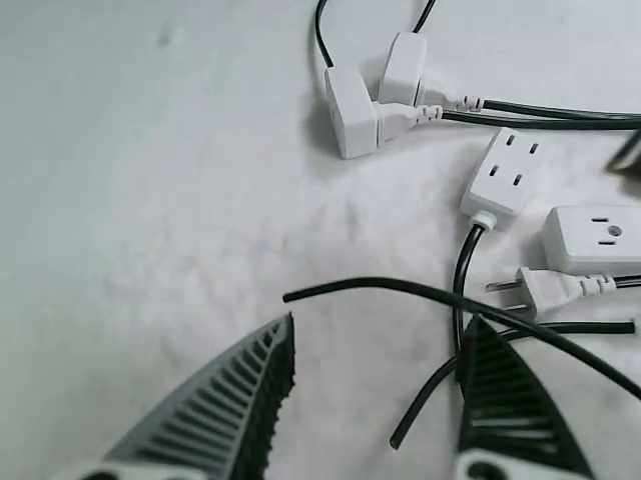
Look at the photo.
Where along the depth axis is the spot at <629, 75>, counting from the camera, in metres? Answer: 0.270 m.
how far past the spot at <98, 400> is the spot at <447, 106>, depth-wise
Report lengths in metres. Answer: 0.047 m.
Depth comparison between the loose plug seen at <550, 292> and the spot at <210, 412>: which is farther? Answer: The loose plug seen at <550, 292>.
